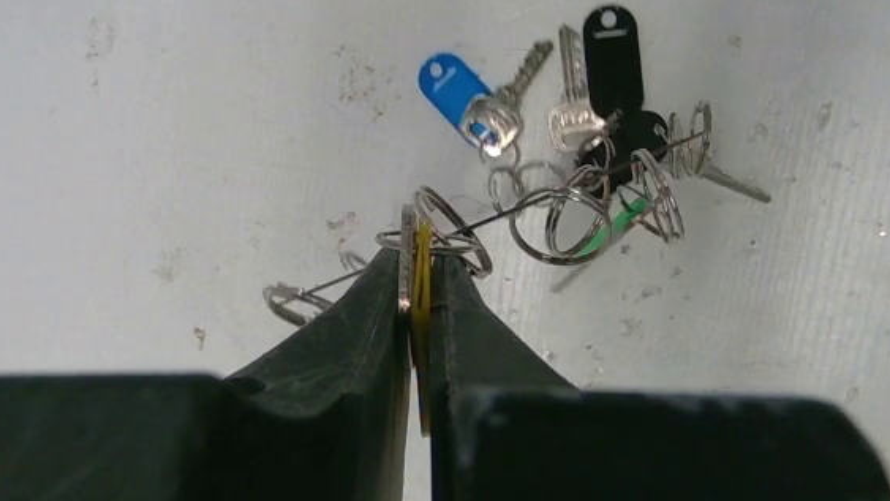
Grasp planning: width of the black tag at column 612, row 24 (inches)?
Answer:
Approximately 0.8 inches.
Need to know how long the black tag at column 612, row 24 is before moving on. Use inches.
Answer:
Approximately 1.7 inches.
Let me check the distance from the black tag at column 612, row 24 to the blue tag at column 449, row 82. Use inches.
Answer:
Approximately 2.9 inches.
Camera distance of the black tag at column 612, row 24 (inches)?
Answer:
Approximately 11.1 inches.
